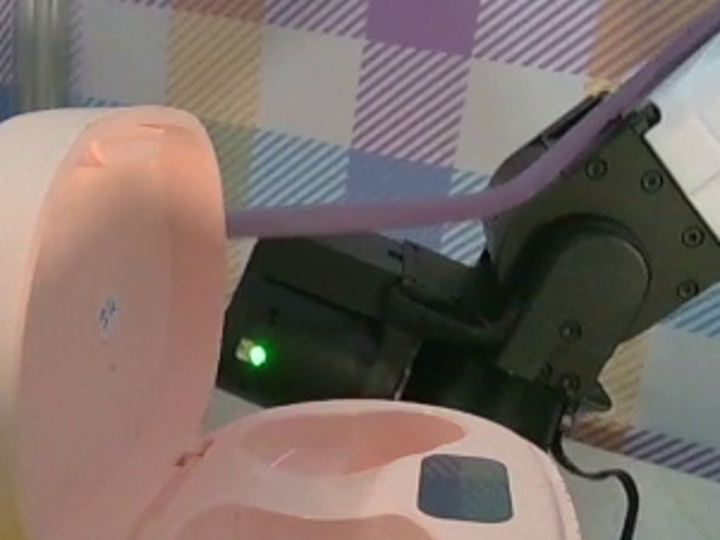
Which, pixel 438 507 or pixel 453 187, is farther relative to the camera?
pixel 453 187

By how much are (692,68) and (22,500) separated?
0.272 meters

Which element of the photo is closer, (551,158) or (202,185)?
(202,185)

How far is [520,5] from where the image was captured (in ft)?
2.306

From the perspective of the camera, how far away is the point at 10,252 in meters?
0.060

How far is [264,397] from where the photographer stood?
1.037 ft

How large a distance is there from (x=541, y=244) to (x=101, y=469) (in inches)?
8.74

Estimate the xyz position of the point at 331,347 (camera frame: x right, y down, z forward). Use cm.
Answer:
(-0.9, 2.5, 30.9)

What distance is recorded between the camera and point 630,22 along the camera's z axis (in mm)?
681

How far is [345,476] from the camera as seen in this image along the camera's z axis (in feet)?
0.287

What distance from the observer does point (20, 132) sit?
0.228 ft

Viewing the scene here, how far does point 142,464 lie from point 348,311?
22.6cm

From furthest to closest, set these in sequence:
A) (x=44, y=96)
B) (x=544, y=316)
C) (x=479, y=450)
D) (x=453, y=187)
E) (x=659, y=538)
(x=44, y=96) > (x=453, y=187) > (x=659, y=538) > (x=544, y=316) > (x=479, y=450)

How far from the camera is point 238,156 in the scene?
0.814 m

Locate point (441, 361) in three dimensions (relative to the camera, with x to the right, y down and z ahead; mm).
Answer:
(28, 32, 327)

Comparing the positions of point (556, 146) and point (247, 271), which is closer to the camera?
point (556, 146)

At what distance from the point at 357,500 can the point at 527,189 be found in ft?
0.693

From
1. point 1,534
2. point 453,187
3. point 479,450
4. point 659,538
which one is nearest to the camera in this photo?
point 1,534

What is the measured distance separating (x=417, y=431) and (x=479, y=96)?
0.654 meters

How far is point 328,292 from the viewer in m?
0.310

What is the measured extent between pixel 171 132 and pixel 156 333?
0.020m

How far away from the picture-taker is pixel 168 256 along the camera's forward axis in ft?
0.323

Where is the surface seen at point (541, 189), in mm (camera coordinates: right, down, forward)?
(54, -24, 282)
